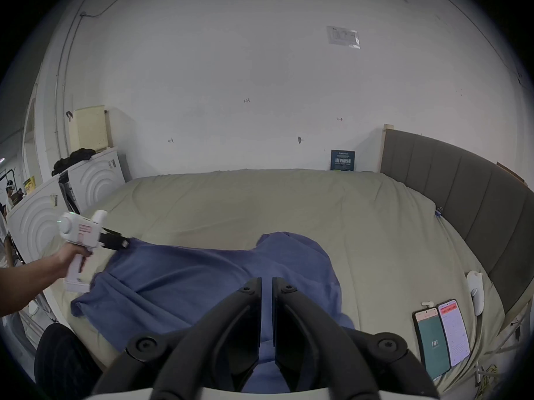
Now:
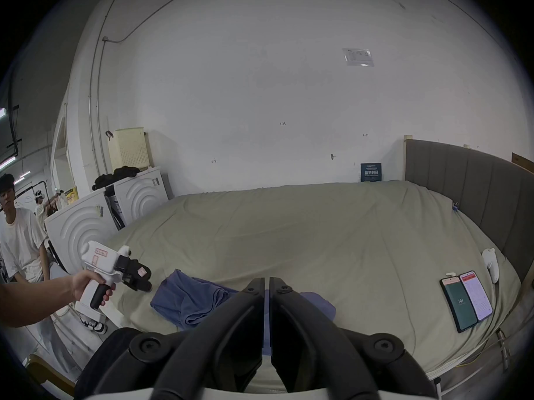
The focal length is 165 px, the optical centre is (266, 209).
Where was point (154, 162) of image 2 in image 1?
[113, 142]
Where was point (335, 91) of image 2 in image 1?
[310, 68]
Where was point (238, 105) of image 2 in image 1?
[200, 79]
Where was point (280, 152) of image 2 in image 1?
[241, 132]
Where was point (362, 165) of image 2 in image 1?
[333, 152]
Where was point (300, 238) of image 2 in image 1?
[239, 240]
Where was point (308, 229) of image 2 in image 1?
[252, 227]
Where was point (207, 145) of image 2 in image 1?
[165, 123]
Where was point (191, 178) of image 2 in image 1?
[148, 159]
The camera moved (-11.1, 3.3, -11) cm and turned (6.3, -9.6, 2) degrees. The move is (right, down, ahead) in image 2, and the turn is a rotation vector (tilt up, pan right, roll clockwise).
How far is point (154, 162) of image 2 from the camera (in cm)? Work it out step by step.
In image 1: (113, 142)
Lens distortion: too large to triangulate
Depth ≈ 155.3 cm
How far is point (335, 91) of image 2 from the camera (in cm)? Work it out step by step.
In image 1: (310, 68)
Lens distortion: too large to triangulate
Depth ≈ 92.5 cm
